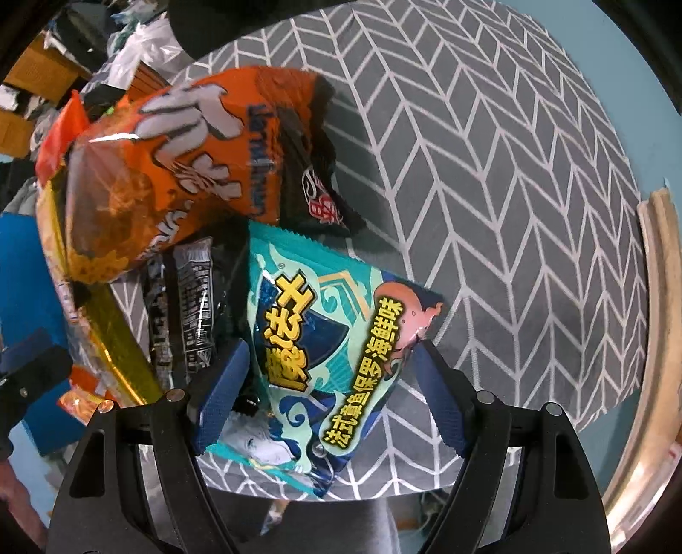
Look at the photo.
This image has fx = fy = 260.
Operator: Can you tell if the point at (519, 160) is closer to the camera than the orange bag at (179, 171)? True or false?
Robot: false
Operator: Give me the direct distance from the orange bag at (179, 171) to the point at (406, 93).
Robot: roughly 0.138 m
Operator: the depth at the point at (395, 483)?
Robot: roughly 0.130 m
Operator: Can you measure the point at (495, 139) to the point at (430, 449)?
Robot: roughly 0.194 m
